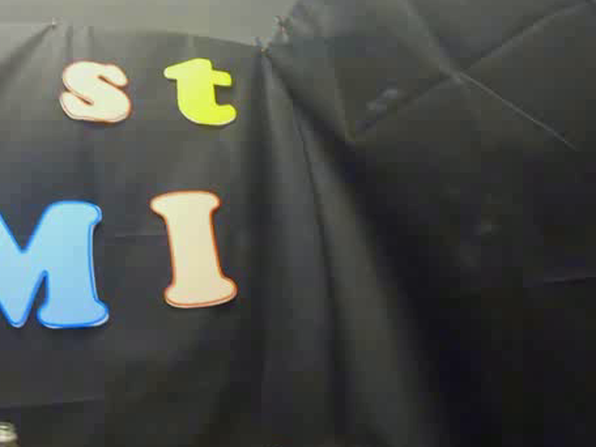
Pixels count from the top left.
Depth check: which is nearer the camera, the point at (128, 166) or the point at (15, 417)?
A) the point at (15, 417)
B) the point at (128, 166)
A
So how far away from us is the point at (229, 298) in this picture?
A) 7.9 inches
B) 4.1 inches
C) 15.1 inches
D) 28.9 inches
D
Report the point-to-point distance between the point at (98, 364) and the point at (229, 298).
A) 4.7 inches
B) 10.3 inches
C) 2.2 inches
B
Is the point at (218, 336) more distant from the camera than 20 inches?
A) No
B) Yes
B
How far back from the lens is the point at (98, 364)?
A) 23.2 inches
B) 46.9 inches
A
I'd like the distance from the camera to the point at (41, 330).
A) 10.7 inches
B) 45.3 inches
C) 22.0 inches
C
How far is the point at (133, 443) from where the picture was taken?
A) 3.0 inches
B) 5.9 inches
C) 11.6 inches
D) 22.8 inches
D
